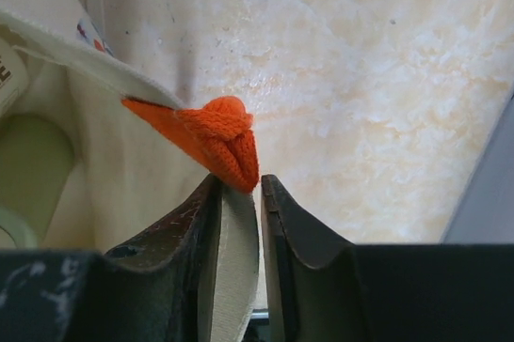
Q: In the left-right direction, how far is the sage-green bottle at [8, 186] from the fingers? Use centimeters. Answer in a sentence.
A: Seen from the wrist camera, the sage-green bottle at [8, 186] is offset from the fingertips by 14.2 cm to the left.
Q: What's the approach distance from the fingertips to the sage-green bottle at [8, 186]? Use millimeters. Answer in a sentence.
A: Projected onto the approach axis, the distance from the fingertips to the sage-green bottle at [8, 186] comes to 33 mm.
